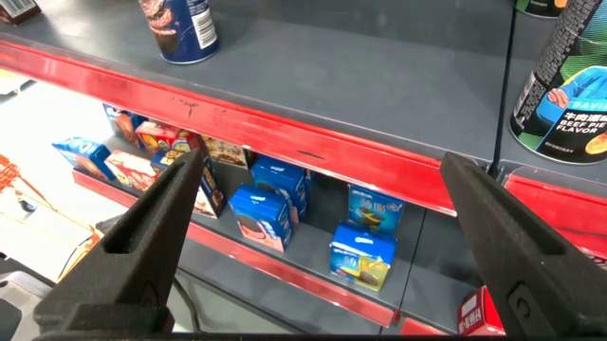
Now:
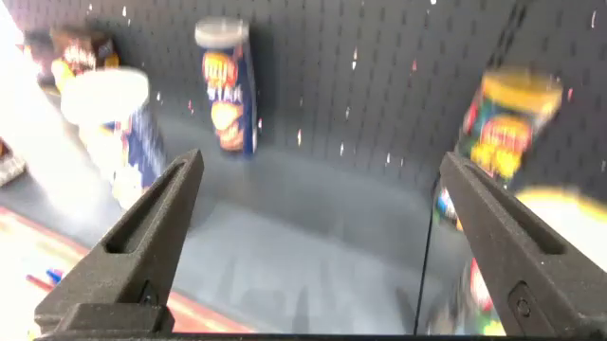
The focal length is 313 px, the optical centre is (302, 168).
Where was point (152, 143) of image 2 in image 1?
out of view
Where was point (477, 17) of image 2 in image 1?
out of view
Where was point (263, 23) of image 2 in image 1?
out of view
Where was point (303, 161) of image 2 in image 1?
out of view
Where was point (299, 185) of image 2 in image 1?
out of view
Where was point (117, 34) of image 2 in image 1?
out of view
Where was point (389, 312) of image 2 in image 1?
[465, 91]
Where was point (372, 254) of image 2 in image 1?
[438, 44]
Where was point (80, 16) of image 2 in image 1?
out of view
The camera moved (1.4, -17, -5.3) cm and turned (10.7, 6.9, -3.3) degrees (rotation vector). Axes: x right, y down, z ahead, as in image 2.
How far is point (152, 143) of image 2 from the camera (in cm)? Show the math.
In image 1: out of view, so can't triangulate
Estimated depth ≈ 29.7 cm
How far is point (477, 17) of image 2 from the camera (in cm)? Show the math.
In image 1: out of view, so can't triangulate
Estimated depth ≈ 33.2 cm
